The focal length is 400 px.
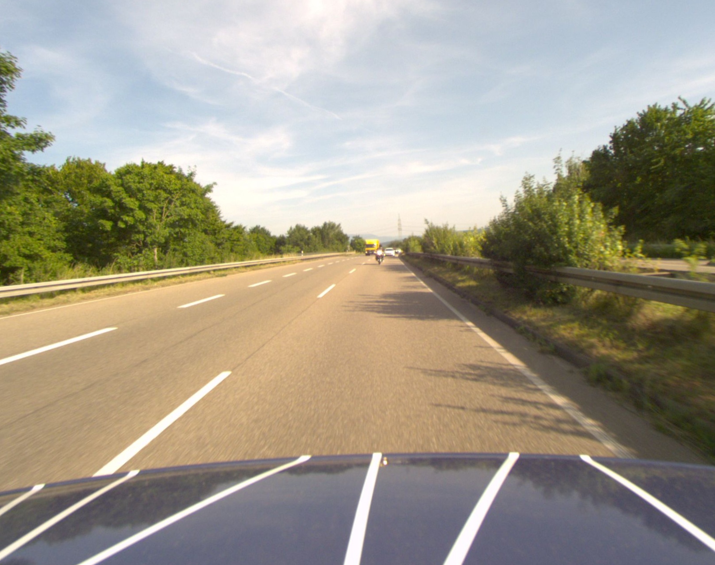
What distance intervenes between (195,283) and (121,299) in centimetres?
599

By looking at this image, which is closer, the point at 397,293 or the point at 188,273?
the point at 397,293

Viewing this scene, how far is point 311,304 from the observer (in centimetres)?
1211

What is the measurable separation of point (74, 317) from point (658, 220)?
137 feet

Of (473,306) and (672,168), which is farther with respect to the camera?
(672,168)

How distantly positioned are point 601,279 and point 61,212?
27.5m

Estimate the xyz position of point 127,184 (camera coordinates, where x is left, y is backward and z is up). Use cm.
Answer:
(1192, -2143, 517)

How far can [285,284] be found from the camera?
746 inches

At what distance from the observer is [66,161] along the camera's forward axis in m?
29.8

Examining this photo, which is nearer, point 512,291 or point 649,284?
point 649,284

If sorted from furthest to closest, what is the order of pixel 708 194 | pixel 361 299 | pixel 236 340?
pixel 708 194 → pixel 361 299 → pixel 236 340

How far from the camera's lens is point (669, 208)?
106 feet

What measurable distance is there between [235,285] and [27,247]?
26.9 feet

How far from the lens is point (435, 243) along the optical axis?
25000 mm

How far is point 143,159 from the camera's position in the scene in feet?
115

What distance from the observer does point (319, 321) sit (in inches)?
371

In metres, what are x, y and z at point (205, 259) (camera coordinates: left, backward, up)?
(10.01, -27.28, 1.58)

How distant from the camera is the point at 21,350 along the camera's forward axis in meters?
7.93

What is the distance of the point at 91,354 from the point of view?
24.0 ft

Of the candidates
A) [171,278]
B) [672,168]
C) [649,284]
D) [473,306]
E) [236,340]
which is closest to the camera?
[649,284]

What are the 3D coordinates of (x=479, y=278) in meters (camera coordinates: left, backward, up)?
(-4.48, -14.55, 0.18)

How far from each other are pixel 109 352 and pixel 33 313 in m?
7.02

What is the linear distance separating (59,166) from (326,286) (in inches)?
1046
